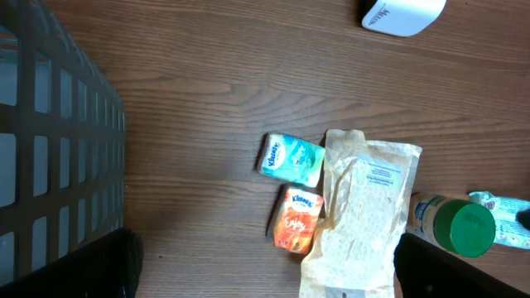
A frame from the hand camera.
(1) Sweeping the teal packet at x=291, y=158 closer to the bottle at x=453, y=223: fingers go on which side of the teal packet at x=291, y=158, left or right, in the camera view?
Solution: left
(2) If this image had been mistakenly mirrored left-to-right, on which side of the teal packet at x=291, y=158 would the bottle at x=453, y=223 appear, right or left?
Solution: left
